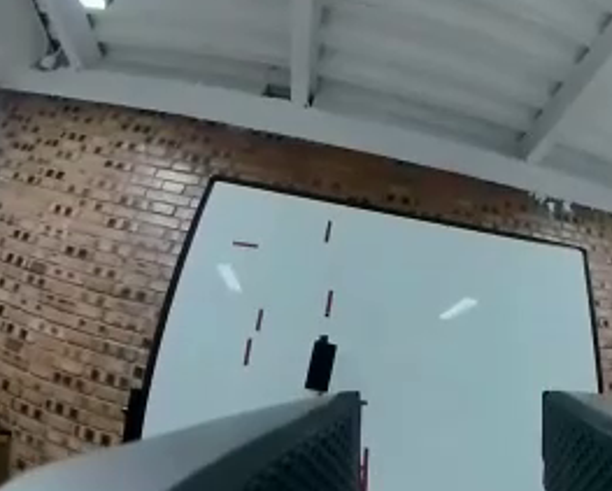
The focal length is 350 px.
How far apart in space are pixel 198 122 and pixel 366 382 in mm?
1762

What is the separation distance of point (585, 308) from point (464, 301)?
0.42 metres

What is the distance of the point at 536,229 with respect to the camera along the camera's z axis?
172.0 centimetres

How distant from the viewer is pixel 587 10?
3.661 ft

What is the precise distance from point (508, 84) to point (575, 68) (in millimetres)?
415

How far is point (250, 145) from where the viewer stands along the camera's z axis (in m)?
1.97

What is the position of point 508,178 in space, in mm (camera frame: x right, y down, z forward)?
(1202, -422, 1865)

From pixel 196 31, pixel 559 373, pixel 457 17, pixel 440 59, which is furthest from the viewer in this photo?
pixel 196 31

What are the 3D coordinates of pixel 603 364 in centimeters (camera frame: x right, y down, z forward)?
(151.1, 69.2, 136.0)

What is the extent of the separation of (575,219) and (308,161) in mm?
1682

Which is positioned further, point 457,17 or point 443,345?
point 457,17

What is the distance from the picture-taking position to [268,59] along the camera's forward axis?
208.6cm

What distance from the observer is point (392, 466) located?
2.364ft

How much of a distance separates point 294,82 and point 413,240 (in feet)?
4.67

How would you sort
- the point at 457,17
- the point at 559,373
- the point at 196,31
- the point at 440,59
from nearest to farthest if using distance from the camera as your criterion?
the point at 559,373
the point at 457,17
the point at 440,59
the point at 196,31

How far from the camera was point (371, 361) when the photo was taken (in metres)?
0.82

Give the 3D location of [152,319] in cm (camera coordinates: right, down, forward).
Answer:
(-67.8, 31.7, 161.4)

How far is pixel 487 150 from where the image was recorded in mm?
2031

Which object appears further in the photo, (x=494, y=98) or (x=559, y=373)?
(x=494, y=98)

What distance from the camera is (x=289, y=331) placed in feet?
2.83

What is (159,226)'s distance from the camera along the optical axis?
178.9 centimetres

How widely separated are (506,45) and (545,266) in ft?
4.39

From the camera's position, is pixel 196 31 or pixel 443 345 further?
pixel 196 31
